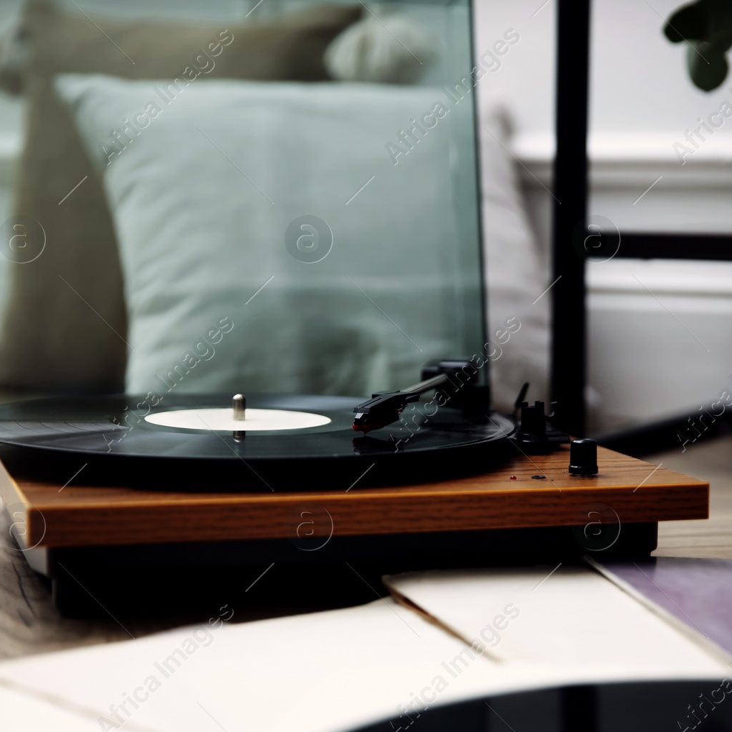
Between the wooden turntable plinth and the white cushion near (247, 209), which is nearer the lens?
The wooden turntable plinth
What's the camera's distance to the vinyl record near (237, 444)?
~0.762 m
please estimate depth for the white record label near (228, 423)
~0.863 m
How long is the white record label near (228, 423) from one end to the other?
~0.107 m
